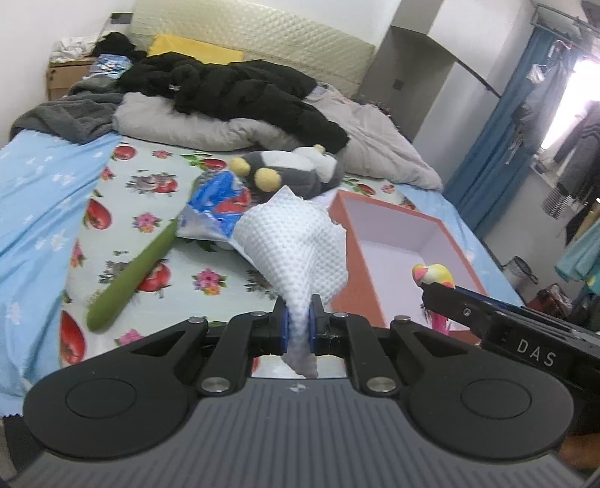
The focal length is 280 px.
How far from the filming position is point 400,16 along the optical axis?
5.169 ft

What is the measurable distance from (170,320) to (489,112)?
282.0 centimetres

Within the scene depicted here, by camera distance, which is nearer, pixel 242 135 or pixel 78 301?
pixel 78 301

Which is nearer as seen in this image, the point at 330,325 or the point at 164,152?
the point at 330,325

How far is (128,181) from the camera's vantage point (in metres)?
0.55

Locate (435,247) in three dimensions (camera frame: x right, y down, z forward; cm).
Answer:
(35.3, 2.9, 66.8)

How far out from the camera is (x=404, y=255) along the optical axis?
70.0cm

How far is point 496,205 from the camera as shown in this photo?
6.794ft

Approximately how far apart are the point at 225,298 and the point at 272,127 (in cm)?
55.6

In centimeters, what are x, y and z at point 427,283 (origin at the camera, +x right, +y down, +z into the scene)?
(9.0, 3.4, 18.2)

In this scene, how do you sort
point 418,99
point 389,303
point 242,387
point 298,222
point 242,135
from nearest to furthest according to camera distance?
point 242,387 → point 298,222 → point 389,303 → point 242,135 → point 418,99

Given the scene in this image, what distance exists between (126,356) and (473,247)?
109.9 centimetres

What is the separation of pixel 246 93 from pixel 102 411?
890mm

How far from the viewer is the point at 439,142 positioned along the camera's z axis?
6.942ft

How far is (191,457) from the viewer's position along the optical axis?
0.04m

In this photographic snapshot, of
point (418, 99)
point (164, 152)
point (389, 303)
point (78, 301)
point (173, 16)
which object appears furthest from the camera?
point (418, 99)

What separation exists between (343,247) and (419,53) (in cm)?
252.6

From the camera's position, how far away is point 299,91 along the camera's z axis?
102.8 cm

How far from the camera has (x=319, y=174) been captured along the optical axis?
0.71m

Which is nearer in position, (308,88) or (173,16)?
(308,88)

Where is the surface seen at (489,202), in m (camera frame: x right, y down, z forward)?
(1.725, -0.303, 2.112)

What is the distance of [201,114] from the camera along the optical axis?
2.579 ft

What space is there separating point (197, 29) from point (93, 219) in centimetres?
176.0
